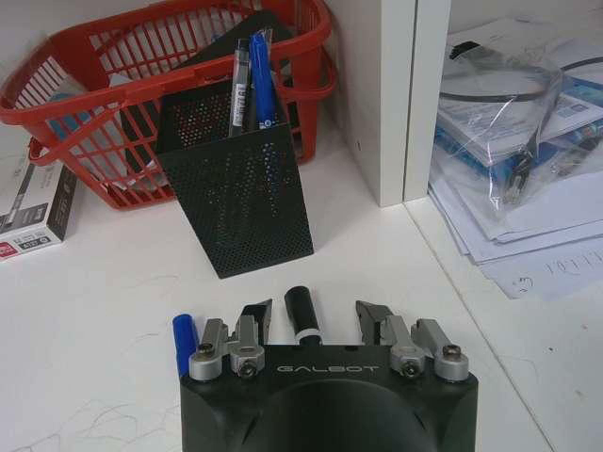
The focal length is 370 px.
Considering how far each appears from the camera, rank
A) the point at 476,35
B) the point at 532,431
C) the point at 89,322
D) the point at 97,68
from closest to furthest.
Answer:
the point at 532,431 < the point at 89,322 < the point at 97,68 < the point at 476,35

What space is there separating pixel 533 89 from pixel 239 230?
0.847ft

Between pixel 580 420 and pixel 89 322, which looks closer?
pixel 580 420

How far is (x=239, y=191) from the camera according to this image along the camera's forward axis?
8.43 inches

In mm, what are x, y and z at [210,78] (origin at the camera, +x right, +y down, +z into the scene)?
(-57, -99, 241)

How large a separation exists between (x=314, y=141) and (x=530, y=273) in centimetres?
19.4

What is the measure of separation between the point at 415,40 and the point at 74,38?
12.90 inches

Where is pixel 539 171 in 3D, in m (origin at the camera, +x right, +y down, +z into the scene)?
(0.169, -0.040, 0.255)

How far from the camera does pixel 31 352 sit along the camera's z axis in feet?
0.82

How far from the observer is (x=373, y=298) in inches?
9.32

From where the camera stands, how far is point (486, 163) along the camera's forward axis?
0.26m

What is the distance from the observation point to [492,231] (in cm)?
24.2

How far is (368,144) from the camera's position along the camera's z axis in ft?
0.90

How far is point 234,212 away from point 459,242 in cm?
15.3

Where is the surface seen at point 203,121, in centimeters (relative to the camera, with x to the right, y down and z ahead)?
(-6.4, -7.3, 25.1)

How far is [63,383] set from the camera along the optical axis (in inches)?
9.06

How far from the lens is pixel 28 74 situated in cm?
30.4

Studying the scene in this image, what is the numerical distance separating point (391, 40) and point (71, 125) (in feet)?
0.74

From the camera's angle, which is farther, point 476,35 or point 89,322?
point 476,35

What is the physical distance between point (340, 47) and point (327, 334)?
8.36 inches

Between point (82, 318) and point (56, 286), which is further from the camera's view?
point (56, 286)

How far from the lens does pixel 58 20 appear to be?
0.36 m

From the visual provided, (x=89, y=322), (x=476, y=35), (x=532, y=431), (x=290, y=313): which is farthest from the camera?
(x=476, y=35)
